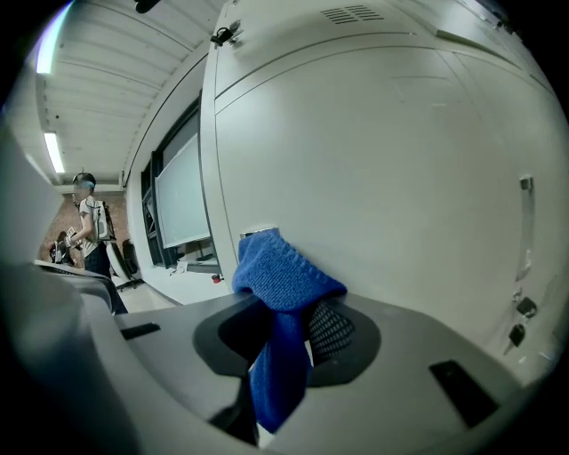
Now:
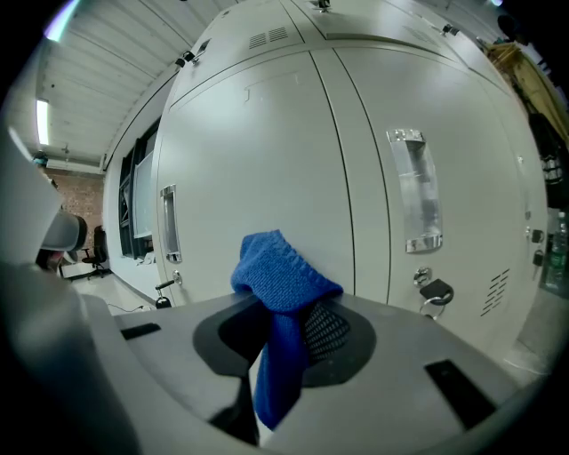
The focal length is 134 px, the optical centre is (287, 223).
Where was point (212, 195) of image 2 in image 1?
[380, 253]
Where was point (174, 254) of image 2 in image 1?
hidden
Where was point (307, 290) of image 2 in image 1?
on the gripper
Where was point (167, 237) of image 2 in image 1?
hidden
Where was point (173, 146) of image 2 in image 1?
[253, 158]
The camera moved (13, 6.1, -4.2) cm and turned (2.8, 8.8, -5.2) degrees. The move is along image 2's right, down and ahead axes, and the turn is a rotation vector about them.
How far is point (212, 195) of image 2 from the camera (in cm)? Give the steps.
In image 1: (380, 253)
Lens distortion: too large to triangulate
Depth by eye ≈ 13.2 cm
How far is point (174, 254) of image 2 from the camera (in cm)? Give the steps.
In image 1: hidden, so can't triangulate
Depth by eye ≈ 15.6 cm
